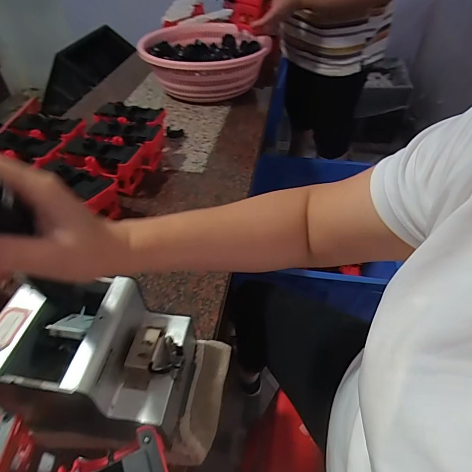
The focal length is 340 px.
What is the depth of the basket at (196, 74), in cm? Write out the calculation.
Opposite edges: (136, 46), (272, 46)
True size ~ 42.5 cm
Size in pixels = 272 - 136 = 136 px
Distance = focal length * true size / size in pixels = 340 * 42.5 / 136 = 106.2 cm
